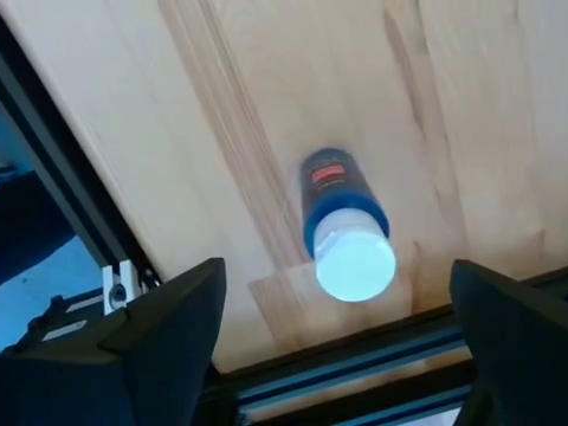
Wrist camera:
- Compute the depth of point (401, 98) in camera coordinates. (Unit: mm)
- Roughly 198 mm
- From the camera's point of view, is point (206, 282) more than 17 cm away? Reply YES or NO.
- NO
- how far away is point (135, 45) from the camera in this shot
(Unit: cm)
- Roughly 19.1 cm
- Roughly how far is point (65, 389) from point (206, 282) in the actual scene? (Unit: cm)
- Roughly 4.4 cm
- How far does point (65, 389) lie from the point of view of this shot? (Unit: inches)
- Roughly 1.8 in
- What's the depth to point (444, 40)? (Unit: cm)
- Roughly 18.6 cm
